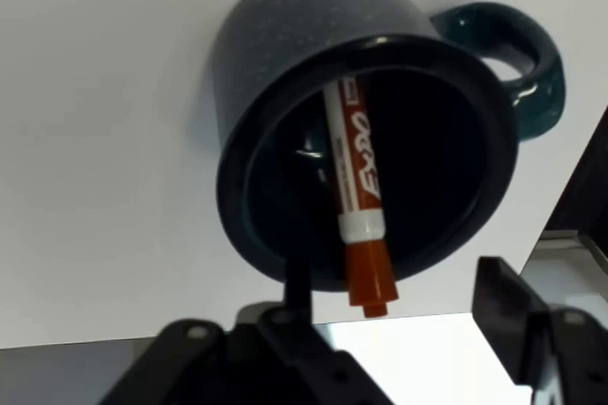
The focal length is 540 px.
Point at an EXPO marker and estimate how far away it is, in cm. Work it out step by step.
Pixel: (359, 183)
Opposite edges: (338, 201), (381, 194)
Size in the image = √((381 − 338)² + (201 − 194)²) = 44 px
True size ≈ 1.5 cm
Distance = focal length × true size ÷ size in the image = 540 × 1.5 ÷ 44 = 18.4 cm
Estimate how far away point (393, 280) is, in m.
0.19
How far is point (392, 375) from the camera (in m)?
1.03
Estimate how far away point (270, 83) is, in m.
0.14
